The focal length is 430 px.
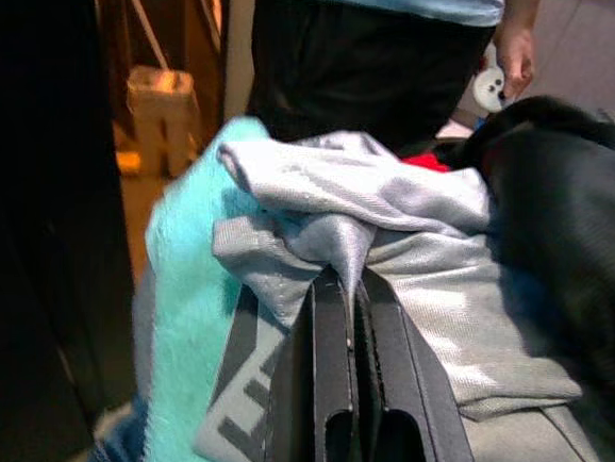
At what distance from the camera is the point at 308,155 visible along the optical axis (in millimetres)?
129

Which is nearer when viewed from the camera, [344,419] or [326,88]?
[344,419]

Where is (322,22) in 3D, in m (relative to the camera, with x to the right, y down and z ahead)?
(0.018, -0.248, 0.504)

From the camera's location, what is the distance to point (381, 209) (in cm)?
11.9

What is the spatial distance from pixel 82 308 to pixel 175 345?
56.3 centimetres

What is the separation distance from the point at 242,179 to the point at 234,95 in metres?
0.889

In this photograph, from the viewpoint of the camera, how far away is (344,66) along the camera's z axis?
20.75 inches

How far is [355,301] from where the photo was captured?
93mm

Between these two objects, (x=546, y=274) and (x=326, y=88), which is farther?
(x=326, y=88)

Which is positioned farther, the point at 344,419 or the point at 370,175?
the point at 370,175

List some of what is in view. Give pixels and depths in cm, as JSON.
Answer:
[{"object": "grey garment", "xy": [394, 221], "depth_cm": 12.2}]

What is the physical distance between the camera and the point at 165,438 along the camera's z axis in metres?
0.119

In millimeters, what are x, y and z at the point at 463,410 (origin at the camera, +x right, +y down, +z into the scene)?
(36, 42, 100)

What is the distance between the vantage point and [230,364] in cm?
12.4

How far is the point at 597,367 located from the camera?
104mm

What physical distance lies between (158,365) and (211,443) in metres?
0.032

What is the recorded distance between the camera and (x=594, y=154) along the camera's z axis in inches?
4.76

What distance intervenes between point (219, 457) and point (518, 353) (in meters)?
0.082
